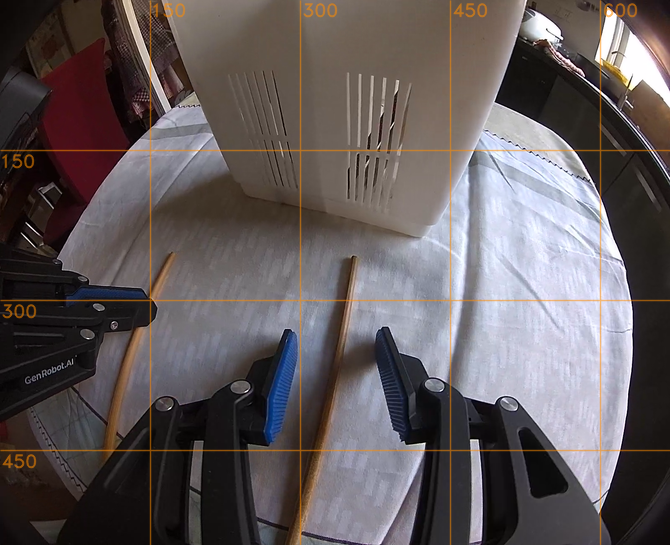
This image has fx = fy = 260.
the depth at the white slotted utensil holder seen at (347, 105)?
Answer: approx. 0.084 m
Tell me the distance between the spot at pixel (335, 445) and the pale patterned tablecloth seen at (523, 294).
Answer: approx. 0.143 m
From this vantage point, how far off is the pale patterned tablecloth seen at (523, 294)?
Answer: approx. 0.134 m
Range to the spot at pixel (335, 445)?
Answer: approx. 0.107 m
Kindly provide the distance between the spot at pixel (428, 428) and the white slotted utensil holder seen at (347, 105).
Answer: approx. 0.115 m
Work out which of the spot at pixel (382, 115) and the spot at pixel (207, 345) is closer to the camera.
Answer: the spot at pixel (382, 115)
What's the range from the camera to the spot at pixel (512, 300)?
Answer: approx. 0.132 m
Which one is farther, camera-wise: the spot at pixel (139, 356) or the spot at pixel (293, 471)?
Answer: the spot at pixel (139, 356)
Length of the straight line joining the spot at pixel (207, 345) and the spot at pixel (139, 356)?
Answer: approx. 0.056 m
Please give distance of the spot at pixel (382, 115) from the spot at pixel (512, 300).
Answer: approx. 0.130 m
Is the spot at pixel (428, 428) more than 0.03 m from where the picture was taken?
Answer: yes
